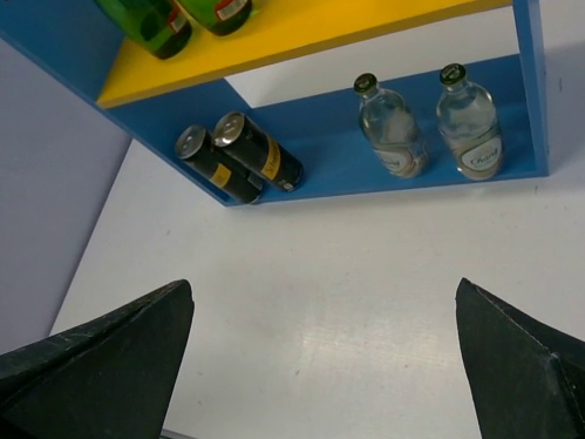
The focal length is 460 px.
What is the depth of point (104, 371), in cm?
9.5
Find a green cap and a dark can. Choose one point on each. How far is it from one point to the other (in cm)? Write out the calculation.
Green cap: pixel (454, 73), depth: about 46.2 cm
Dark can: pixel (238, 135), depth: about 60.4 cm
Difference across the image: about 24.9 cm
Depth difference = 60.4 - 46.2 = 14.2 cm
Distance = sqrt(difference across the image^2 + depth difference^2) = sqrt(24.9^2 + 14.2^2) = 28.7 cm
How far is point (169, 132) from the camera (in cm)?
67.2
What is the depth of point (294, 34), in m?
0.445
